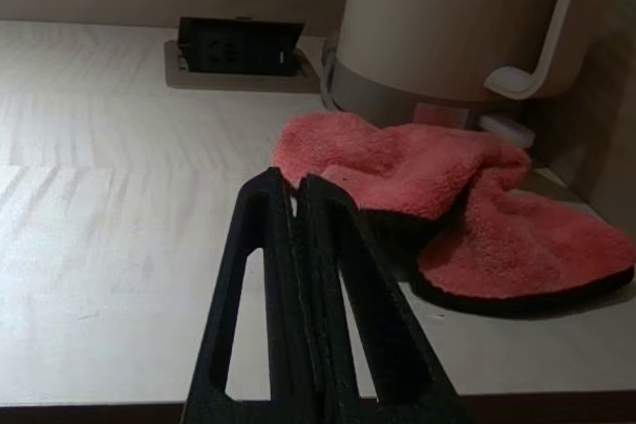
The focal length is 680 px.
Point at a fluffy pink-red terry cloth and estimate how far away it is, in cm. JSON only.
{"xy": [520, 255], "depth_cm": 34.7}
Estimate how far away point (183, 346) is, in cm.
30.0
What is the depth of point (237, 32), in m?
0.616
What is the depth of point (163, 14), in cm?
70.3
